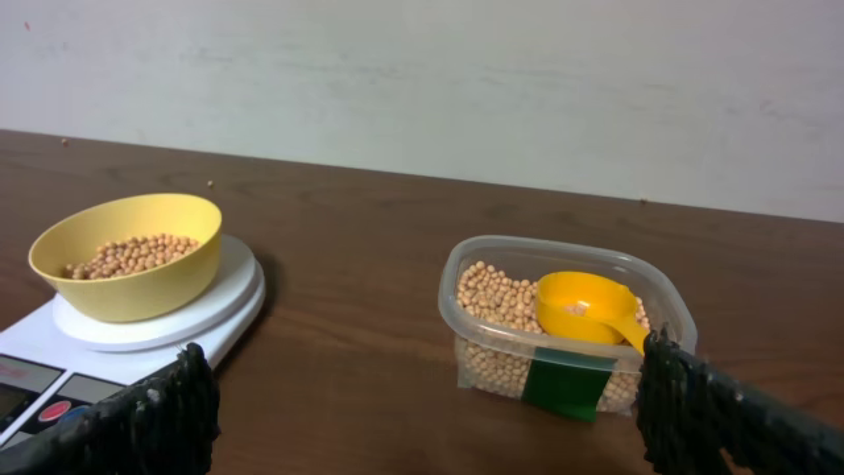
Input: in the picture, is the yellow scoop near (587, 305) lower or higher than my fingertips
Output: higher
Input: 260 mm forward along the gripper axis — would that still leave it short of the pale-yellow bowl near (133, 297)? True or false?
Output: false
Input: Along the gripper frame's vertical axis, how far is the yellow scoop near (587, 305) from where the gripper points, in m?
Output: 0.10 m down
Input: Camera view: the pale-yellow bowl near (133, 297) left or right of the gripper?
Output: left
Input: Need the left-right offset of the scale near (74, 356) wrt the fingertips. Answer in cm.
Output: 23 cm to the left
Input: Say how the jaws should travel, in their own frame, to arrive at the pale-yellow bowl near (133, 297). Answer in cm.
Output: 18 cm to the left, 8 cm down and 16 cm forward
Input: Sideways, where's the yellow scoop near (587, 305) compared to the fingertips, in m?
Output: 0.12 m to the right
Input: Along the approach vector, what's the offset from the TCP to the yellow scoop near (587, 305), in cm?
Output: 18 cm
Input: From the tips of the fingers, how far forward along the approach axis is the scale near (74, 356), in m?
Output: 0.15 m
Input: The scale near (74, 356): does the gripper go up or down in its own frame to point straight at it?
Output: down
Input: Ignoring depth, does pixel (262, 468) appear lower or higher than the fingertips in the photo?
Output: lower
